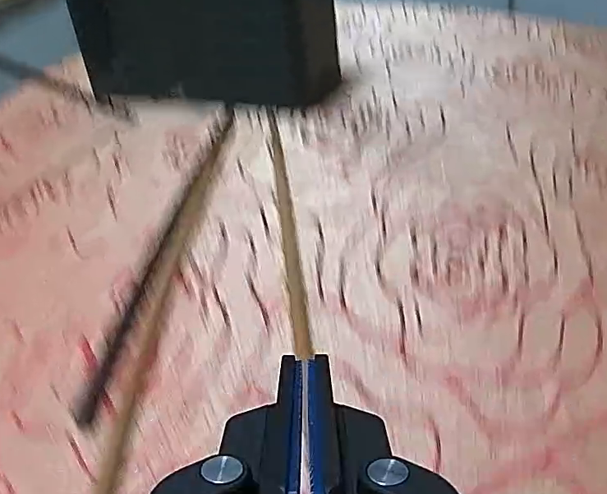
Query: What is the true 3D distance from the light chopstick at (288, 220) to pixel (106, 209)? In centimetres, please.
Result: Straight line: 10.7cm.
Query: Estimate the distance from the camera to the light chopstick at (288, 220). In centimetres, please.
Result: The camera is 24.7cm from the light chopstick at (288, 220).
Query: Tell me the distance between the camera and pixel (86, 139). In centimetres, please.
Result: Estimated at 34.6cm.
Query: Is pixel (498, 339) more than 10cm from where the picture was taken? Answer yes or no.
Result: yes
Query: Looking at this photo, would you say pixel (451, 319) is nearer to the camera than pixel (106, 209)? Answer yes or no.
Result: yes
Query: How far is pixel (75, 316) from me, looking through this camera? In centimetres, please.
Result: It's roughly 20.9cm from the lens.
